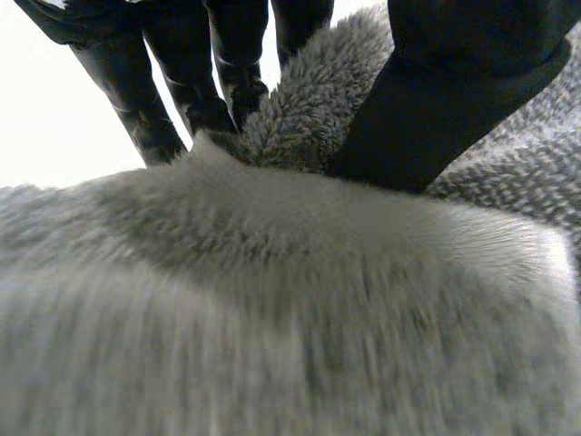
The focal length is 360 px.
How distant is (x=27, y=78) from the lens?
0.51m

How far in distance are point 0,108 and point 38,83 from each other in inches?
2.44

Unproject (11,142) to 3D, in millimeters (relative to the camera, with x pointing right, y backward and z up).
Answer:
(-405, -511, 114)

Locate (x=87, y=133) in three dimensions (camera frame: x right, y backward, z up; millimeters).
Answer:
(-315, -547, 136)

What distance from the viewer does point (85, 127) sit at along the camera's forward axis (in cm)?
56.9

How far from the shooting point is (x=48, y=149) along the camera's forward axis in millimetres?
543

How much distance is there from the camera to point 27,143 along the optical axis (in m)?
0.52

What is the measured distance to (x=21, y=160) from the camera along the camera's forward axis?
20.60 inches

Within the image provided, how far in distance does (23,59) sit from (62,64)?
47 millimetres

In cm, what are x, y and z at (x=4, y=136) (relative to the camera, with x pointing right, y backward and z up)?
(-40.9, -50.5, 12.1)

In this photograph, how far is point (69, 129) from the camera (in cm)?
55.5

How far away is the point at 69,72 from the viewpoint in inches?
21.26

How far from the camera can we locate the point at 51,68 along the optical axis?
0.52 m

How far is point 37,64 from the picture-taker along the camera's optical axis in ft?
1.68
